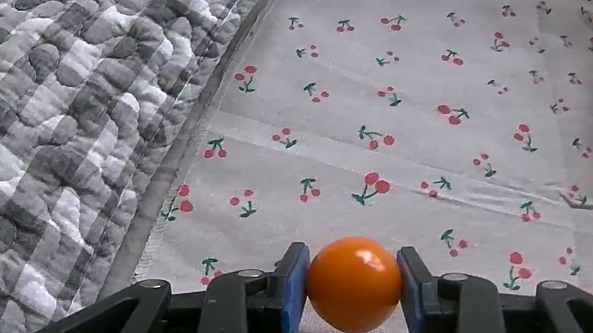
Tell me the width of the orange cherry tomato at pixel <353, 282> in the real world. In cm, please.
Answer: 2.9 centimeters
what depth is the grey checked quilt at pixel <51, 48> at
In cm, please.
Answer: 16.1 centimeters
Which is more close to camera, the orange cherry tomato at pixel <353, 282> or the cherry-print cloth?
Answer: the orange cherry tomato
